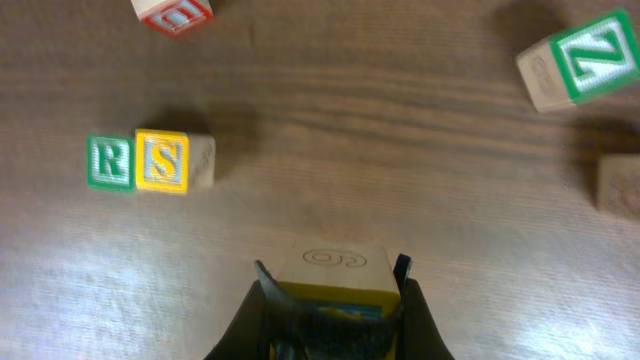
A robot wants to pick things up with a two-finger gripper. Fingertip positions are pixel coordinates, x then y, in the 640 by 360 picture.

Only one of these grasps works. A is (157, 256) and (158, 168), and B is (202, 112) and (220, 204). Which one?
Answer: B

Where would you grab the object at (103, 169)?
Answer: [[162, 113], [166, 204]]

